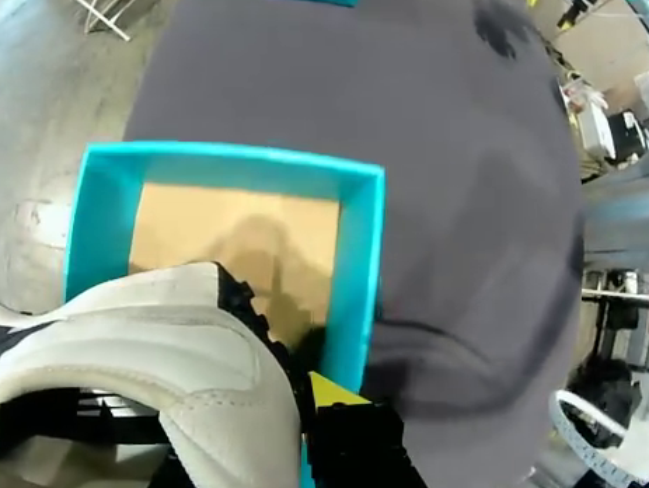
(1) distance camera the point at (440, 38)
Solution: 47.9cm
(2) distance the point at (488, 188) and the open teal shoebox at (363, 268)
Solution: 34.0cm
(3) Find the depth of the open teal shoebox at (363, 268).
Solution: 27.7cm
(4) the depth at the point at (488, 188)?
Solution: 46.4cm
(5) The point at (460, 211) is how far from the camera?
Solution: 44.7cm
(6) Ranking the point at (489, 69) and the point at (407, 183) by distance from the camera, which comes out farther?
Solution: The point at (489, 69)
